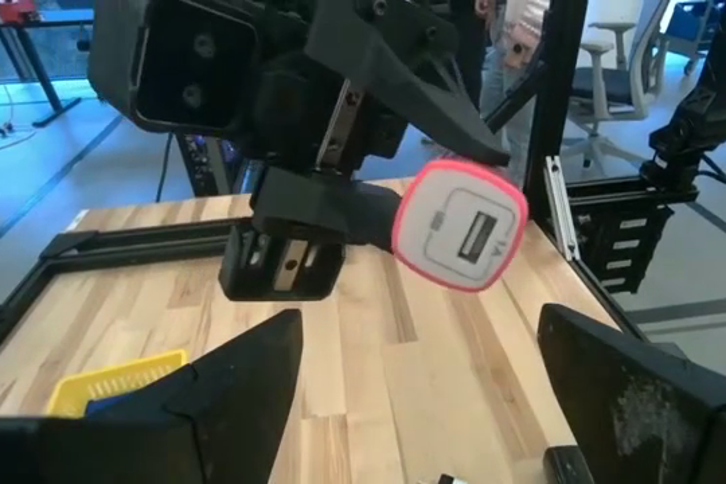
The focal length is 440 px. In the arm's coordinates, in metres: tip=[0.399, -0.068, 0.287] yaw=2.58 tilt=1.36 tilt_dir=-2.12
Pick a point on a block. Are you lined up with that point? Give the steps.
Block: at (460, 226)
Where the gripper would land if lowered straight down: (426, 322)
Error right in the image ≈ 0.008 m
Error up in the image ≈ 0.004 m
Image right, in the arm's axes = (cos(yaw), sin(yaw)) = (cos(2.58), sin(2.58)) = (-0.846, 0.533)
Image up, in the arm's axes = (-sin(yaw), cos(yaw)) = (-0.533, -0.846)
Move = error right × image right + error up × image up = 0.008 × (-0.846, 0.533) + 0.004 × (-0.533, -0.846) = (-0.009, 0.001) m
New position = tip + move = (0.399, -0.068) + (-0.009, 0.001) = (0.390, -0.067) m
Length of the move = √((-0.009)² + 0.001²) = 0.009 m
Lined up (within 0.02 m)? 0.009 < 0.02, so yes
